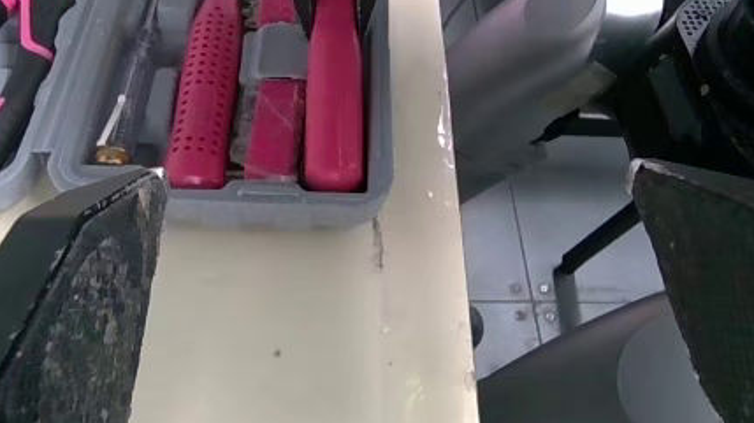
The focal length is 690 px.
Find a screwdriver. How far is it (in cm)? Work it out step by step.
Position in the image: (208, 79)
Opposite edges: (186, 52), (240, 60)
Apparent size = √((240 − 186)² + (60 − 52)²) = 55 px
Actual size ≈ 2.1 cm
Depth = focal length × actual size ÷ apparent size = 690 × 2.1 ÷ 55 = 26.3 cm
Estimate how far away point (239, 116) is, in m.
0.263
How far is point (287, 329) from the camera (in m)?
0.222
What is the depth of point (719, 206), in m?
0.081
